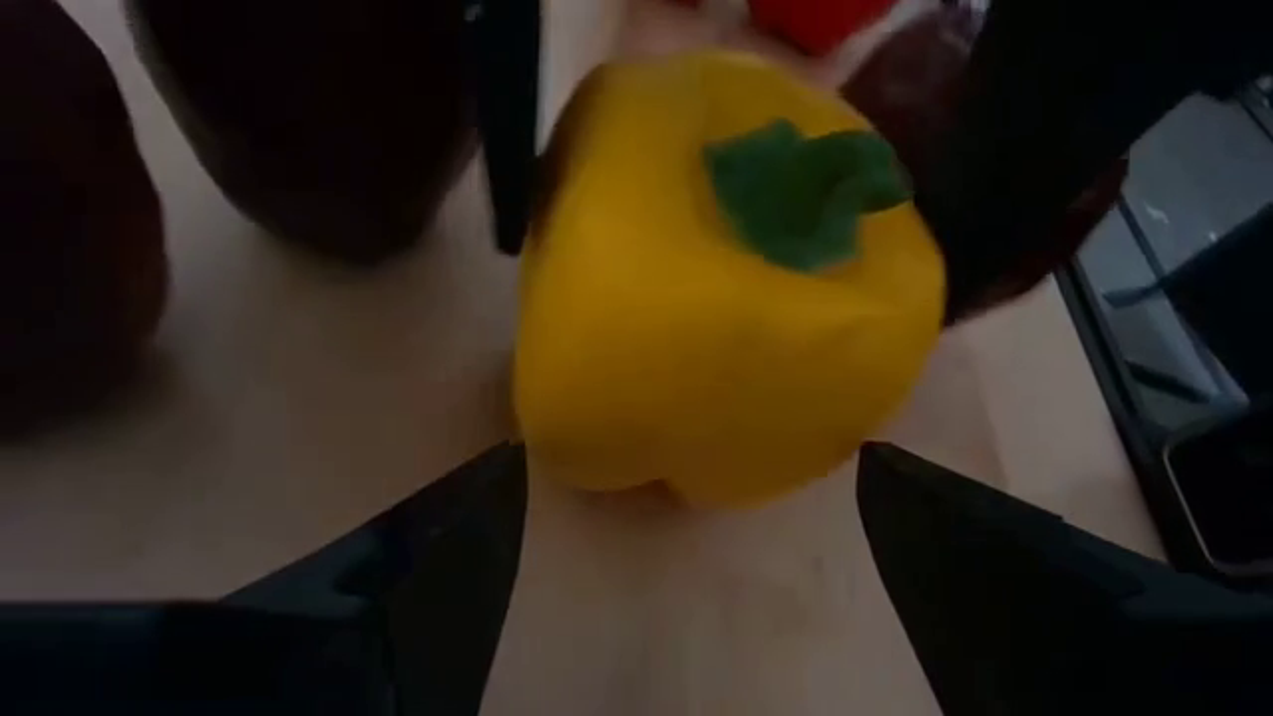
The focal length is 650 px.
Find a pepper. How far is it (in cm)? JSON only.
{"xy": [736, 279], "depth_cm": 9.4}
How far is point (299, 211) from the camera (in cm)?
13.1
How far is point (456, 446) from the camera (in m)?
0.14
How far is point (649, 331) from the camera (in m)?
0.10
